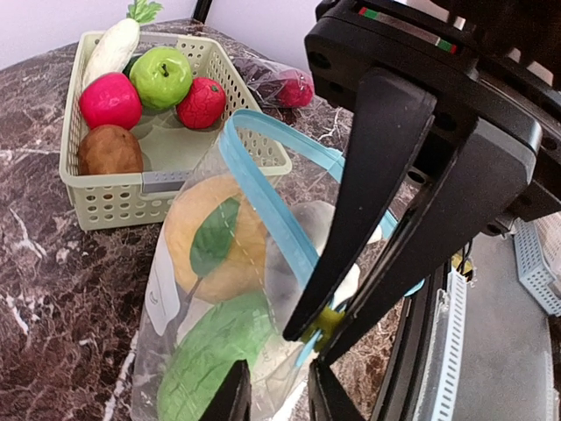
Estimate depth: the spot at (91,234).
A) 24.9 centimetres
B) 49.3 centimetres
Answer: A
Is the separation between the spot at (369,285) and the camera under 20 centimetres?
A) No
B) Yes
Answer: B
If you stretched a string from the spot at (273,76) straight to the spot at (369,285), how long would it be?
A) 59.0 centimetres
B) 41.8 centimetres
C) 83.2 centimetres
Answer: B
